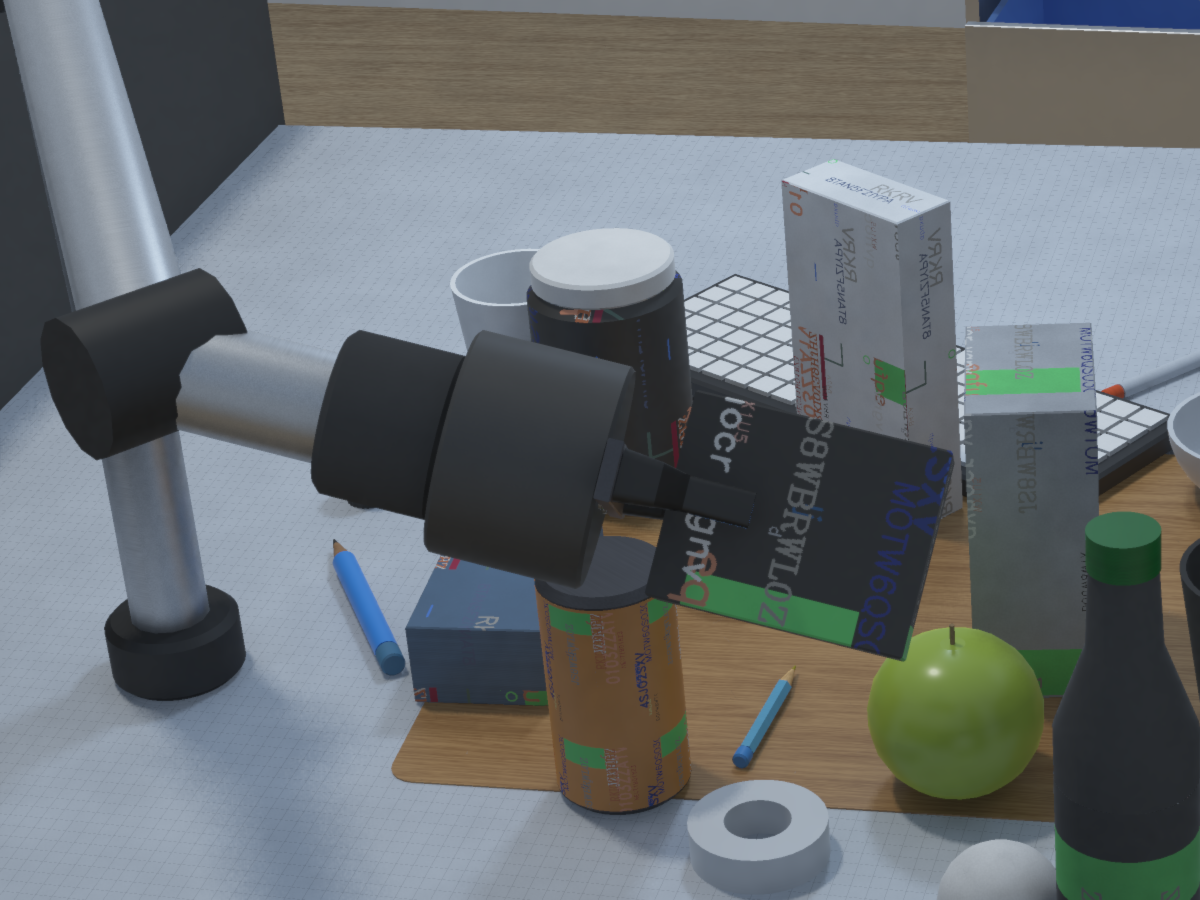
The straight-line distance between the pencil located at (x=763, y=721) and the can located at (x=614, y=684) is 0.1 metres.
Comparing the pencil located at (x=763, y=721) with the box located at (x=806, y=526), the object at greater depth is the pencil.
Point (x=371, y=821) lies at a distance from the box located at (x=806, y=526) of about 0.5 metres.
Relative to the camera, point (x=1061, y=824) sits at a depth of 1.3 metres.
